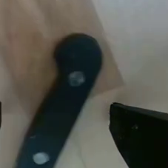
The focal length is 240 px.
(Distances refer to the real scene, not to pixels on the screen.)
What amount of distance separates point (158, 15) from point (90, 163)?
73 mm

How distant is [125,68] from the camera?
4.20 inches

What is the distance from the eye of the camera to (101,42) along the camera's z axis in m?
0.102

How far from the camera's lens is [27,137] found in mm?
109

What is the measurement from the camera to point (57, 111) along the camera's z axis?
0.105 m

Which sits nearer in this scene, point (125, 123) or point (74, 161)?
point (125, 123)

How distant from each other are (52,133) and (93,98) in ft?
0.079

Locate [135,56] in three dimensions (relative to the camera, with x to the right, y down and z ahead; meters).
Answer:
(0.021, -0.012, 0.105)

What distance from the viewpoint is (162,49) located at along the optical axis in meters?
0.106

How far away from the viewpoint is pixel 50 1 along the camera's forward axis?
94 millimetres

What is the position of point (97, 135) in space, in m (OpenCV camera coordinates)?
(0.005, 0.023, 0.115)

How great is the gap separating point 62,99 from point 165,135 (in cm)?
4.3

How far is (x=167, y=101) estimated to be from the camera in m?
0.114

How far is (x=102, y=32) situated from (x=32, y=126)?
0.168ft

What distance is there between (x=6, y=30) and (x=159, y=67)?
0.066 meters

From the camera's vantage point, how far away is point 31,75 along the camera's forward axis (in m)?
0.103

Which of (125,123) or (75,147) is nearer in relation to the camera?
(125,123)

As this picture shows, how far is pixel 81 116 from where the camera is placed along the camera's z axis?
112mm

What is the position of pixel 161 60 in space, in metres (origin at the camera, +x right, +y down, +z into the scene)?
(0.031, -0.010, 0.107)
